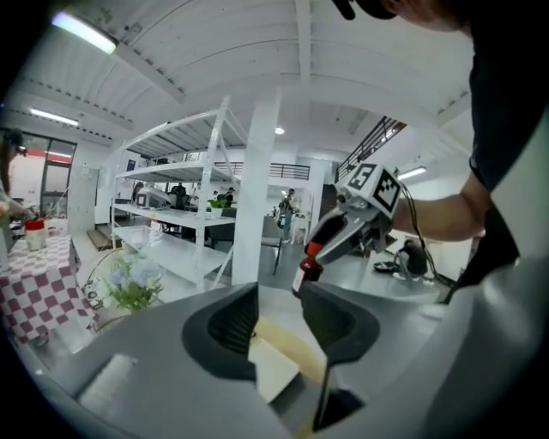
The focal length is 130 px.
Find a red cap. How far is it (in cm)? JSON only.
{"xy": [313, 247], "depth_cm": 22.4}
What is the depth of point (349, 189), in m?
0.212
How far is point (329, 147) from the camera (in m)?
6.596
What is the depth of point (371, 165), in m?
0.179
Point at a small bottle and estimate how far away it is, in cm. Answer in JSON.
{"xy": [310, 270], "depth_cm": 20.0}
